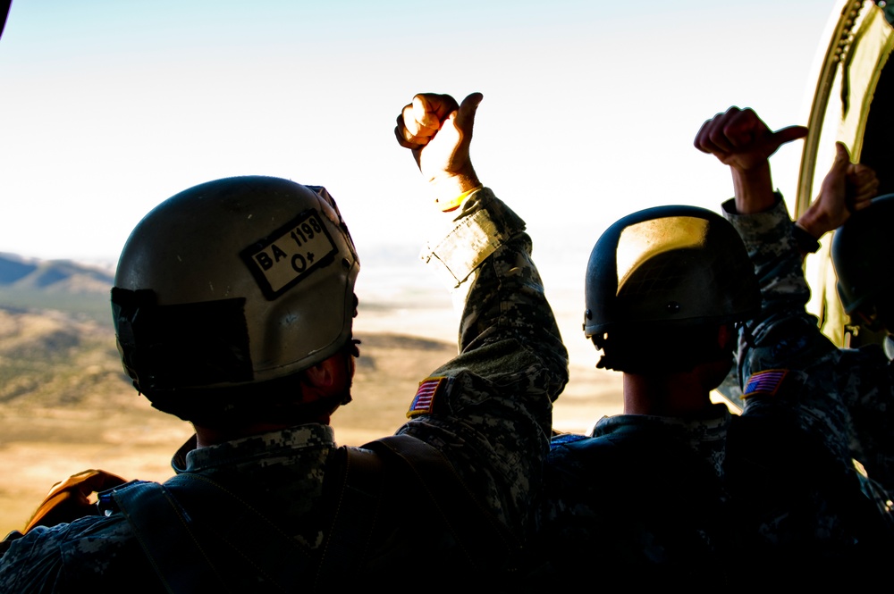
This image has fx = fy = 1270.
<question>If I'm looking through this camera, how far away is the combat helmet at (233,294) in m?</question>
<answer>1.30</answer>
<question>If I'm looking through this camera, how far away is the rolled sleeve cuff at (472,237) in m?</question>
<answer>1.58</answer>
<question>If I'm looking through this camera, how far away is the camouflage uniform sleeve at (493,363) in m?</question>
<answer>1.51</answer>
<question>If I'm looking through this camera, how far away is the spot at (778,261) in m?</question>
<answer>1.97</answer>
<question>If I'm looking through this camera, how far away is the spot at (754,146) in m?</question>
<answer>1.88</answer>
